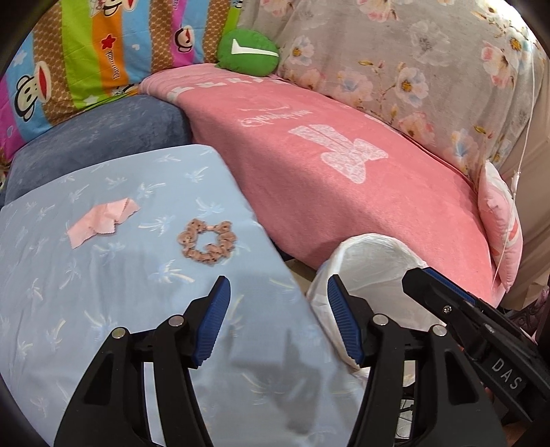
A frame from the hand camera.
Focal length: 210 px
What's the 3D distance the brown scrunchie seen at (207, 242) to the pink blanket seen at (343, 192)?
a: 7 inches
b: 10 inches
b: 10 inches
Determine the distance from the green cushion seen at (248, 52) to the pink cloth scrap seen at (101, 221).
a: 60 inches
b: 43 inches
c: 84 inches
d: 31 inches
b: 43 inches
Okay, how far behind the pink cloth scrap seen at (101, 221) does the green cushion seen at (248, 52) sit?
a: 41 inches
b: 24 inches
b: 24 inches
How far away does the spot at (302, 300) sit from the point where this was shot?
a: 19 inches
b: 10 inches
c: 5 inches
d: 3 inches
b: 10 inches
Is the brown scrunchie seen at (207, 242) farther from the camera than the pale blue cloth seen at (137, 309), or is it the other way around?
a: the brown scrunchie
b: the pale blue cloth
a: the brown scrunchie
